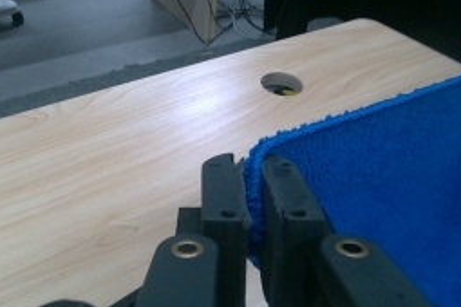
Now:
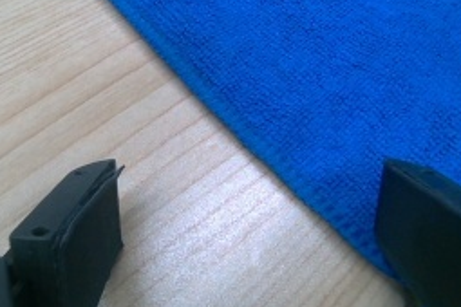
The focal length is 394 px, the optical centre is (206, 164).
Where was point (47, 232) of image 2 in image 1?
on the gripper
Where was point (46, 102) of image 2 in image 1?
out of view
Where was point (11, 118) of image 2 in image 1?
out of view
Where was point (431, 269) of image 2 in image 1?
on the gripper
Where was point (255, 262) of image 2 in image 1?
out of view
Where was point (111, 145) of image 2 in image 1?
out of view
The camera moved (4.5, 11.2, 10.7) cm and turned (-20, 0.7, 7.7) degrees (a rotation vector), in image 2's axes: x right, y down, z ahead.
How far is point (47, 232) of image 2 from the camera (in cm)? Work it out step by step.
In image 1: it moves with the camera, so can't triangulate
Depth: about 6.7 cm
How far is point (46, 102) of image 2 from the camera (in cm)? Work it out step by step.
In image 1: out of view, so can't triangulate
Depth: about 12.6 cm
